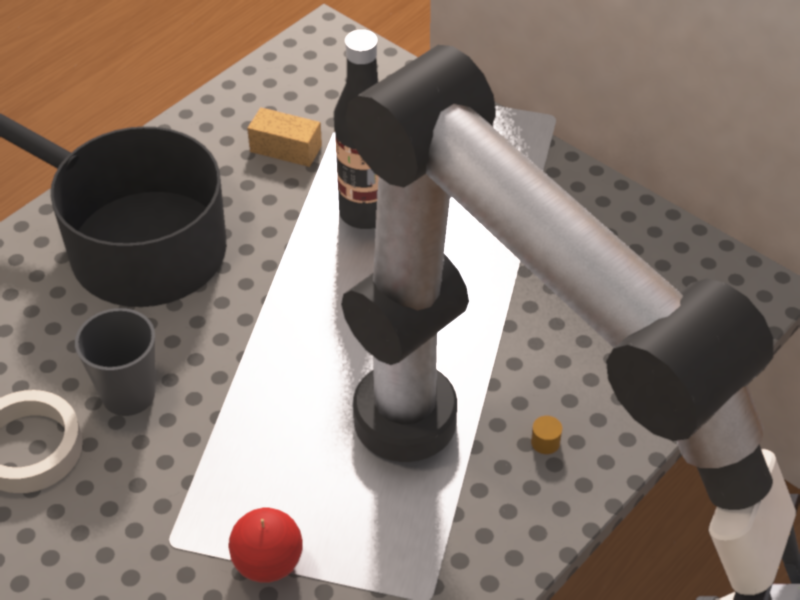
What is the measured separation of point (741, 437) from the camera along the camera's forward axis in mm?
942

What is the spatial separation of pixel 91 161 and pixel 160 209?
3.64 inches

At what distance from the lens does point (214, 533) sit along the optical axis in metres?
1.278

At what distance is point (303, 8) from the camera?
9.121 feet

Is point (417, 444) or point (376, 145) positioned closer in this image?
point (376, 145)

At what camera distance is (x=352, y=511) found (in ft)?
4.242

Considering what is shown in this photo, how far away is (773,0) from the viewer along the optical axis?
5.171 feet

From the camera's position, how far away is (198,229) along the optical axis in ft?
4.624

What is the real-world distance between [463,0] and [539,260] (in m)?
1.036

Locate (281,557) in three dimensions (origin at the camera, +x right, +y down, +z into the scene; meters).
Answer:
(-0.100, 0.218, 1.209)

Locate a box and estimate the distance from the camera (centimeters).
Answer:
(284, 137), 156.4 centimeters

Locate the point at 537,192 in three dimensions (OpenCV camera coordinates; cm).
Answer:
(9.4, -7.4, 97.8)

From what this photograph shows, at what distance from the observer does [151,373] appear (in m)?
1.338

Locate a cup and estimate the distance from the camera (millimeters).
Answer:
(117, 348), 1368 millimeters

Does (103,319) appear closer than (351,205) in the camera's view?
Yes

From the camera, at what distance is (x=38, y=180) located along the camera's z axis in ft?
8.108

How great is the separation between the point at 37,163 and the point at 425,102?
1.629m

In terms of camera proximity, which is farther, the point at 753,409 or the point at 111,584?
the point at 111,584

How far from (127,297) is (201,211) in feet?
0.478
